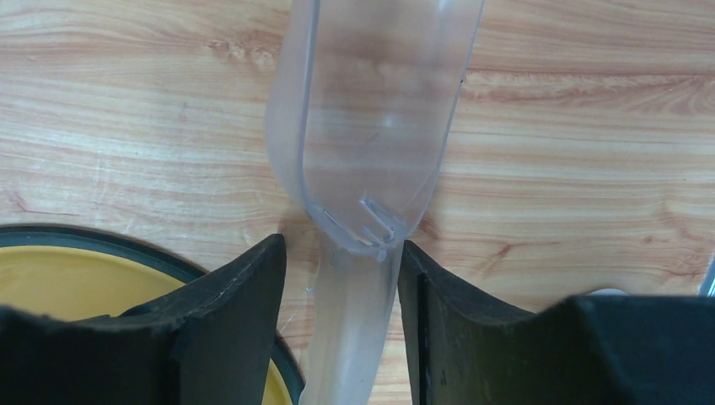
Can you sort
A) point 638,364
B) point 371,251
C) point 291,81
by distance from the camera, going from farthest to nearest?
point 371,251, point 291,81, point 638,364

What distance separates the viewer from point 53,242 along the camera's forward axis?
0.463 feet

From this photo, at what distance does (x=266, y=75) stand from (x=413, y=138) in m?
0.060

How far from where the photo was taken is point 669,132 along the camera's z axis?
0.148 m

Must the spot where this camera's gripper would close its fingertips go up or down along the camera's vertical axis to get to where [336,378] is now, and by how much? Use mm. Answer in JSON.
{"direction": "down", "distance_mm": 66}

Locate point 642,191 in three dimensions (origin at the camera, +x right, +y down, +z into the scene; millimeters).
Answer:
(125, -4, 156)

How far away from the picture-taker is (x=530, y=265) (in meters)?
0.163

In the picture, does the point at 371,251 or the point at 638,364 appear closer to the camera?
the point at 638,364

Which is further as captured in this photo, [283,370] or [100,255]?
[283,370]

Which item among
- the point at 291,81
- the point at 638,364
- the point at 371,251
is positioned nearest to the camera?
the point at 638,364

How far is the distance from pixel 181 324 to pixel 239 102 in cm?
9.2

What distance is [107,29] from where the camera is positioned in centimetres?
12.3

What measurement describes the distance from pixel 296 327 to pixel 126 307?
72 mm

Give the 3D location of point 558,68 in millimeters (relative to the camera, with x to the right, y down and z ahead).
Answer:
(78, -50, 137)

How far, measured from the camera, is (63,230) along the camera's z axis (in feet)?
0.466

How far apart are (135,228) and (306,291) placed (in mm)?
75

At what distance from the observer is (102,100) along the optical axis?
0.130 m

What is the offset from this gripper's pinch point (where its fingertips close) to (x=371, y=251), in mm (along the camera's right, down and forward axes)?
(13, 3, 3)

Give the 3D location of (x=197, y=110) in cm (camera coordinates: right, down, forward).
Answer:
(-5.8, -3.3, 13.3)

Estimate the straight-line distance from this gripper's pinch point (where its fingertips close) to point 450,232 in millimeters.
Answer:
48

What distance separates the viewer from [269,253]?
0.123m

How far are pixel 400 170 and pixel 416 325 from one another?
0.210ft

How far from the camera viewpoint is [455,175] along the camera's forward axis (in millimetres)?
147

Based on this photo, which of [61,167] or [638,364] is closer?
[638,364]

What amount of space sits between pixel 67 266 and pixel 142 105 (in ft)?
0.248

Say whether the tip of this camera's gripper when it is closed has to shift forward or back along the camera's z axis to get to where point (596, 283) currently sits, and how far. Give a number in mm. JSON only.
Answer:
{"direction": "forward", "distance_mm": 19}

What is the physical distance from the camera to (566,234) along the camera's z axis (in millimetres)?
159
